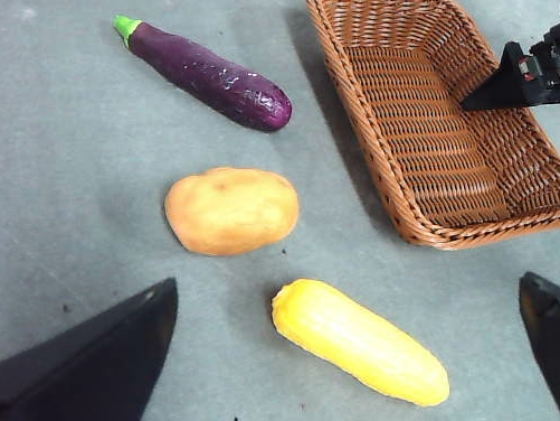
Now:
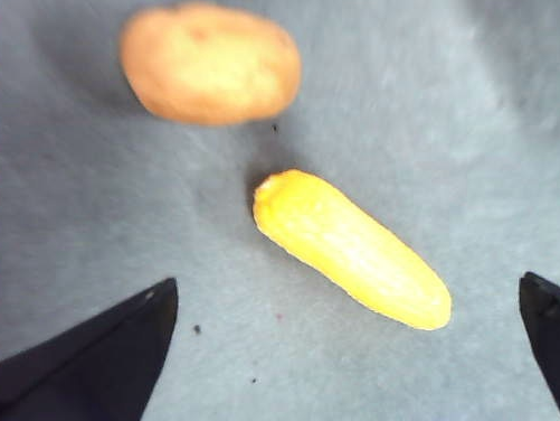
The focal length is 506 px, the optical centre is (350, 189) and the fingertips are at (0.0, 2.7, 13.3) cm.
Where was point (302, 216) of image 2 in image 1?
[310, 313]
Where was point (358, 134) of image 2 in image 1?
[351, 249]
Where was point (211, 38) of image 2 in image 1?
[230, 188]
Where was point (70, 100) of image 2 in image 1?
[129, 249]
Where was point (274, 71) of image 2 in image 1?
[277, 205]
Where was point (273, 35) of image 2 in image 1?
[274, 180]
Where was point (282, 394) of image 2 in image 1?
out of view
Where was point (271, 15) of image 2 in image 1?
[272, 168]
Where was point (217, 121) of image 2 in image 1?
[238, 250]
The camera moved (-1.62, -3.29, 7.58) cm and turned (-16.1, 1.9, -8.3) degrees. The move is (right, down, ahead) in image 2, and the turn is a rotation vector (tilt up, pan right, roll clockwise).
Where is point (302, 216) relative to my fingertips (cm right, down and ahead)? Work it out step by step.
In image 1: (310, 313)
Lens distortion: small
With the camera's turn undone = (310, 313) rotated by (16.1, -1.9, 8.3) degrees = (287, 161)
Disparity in y = 161 − 216 = -55 px
Pixels from centre = 161 − 189 = -28 px
Depth = (focal length × move down − pixels from centre × move ahead) / disparity = (506 × (-3.29) − (-28) × 7.58) / (-55) = (-1664.74 − (-212.24)) / (-55) = -1452.5 / (-55) = 26.4 cm
Right of the camera = (x − centre x) × depth / focal length = (302 − 350) × 26.4 / 506 = -2.5 cm
Down from the camera = (y − centre y) × depth / focal length = (216 − 189) × 26.4 / 506 = 1.4 cm
From the fingertips = (right, down, depth) − fingertips = (-2.5, 1.4, 26.4) − (0.0, 2.7, 13.3) = (-2.5, -1.3, 13.1) cm
Between the fingers? no
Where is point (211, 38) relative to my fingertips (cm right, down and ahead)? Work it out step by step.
In image 1: (230, 188)
Lens distortion: small, but the shift is too small to rely on once the turn is undone
Estimated depth ≈ 24.7 cm
Right of the camera = (x − centre x) × depth / focal length = (211 − 350) × 24.7 / 506 = -6.8 cm
Down from the camera = (y − centre y) × depth / focal length = (38 − 189) × 24.7 / 506 = -7.4 cm
From the fingertips = (right, down, depth) − fingertips = (-6.8, -7.4, 24.7) − (0.0, 2.7, 13.3) = (-6.8, -10.1, 11.4) cm
Between the fingers? no
